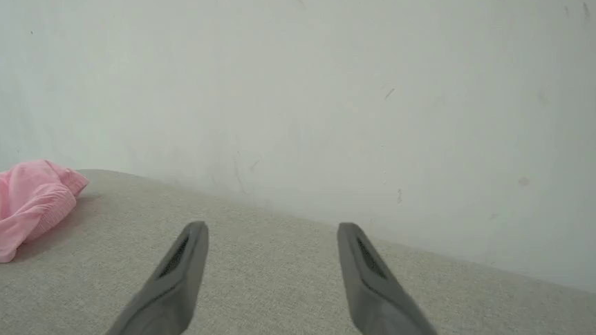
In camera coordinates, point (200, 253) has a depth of ninety-five millimetres.
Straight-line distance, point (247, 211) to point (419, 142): two hundred sixteen millimetres.
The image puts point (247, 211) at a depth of three hundred ninety-four millimetres.
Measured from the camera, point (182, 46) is five hundred twenty-four millimetres away.
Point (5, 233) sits two hundred seventy-six millimetres from the camera.
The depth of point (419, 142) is four hundred thirteen millimetres.
